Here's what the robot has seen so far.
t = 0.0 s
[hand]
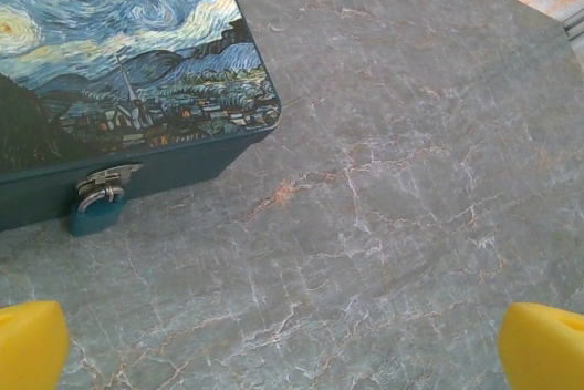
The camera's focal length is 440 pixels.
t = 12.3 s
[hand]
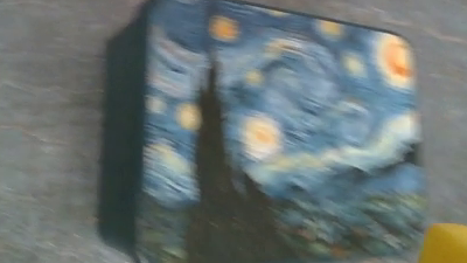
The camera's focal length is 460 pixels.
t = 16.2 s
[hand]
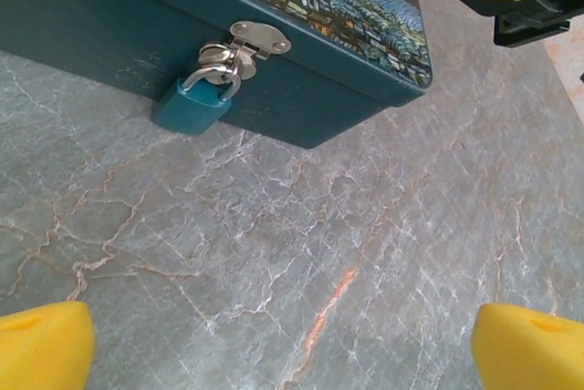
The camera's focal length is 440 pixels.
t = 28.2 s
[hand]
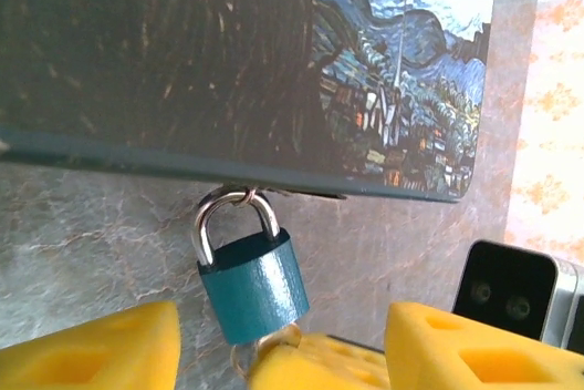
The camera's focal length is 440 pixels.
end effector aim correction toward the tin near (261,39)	left by 0.00 m / up by 0.06 m
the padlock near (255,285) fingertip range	0.02 m
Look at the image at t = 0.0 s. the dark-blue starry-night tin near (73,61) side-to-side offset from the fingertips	left by 0.08 m
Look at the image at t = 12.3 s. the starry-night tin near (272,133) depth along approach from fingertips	0.12 m
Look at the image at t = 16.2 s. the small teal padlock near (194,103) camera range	0.17 m
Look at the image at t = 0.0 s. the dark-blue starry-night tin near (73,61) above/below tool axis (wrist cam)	up by 0.03 m
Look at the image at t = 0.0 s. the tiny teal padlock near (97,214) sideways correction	left by 0.09 m
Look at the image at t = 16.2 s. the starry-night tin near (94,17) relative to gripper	left by 0.06 m / up by 0.05 m / forward by 0.08 m
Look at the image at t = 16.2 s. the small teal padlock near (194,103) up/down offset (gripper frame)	up by 0.02 m
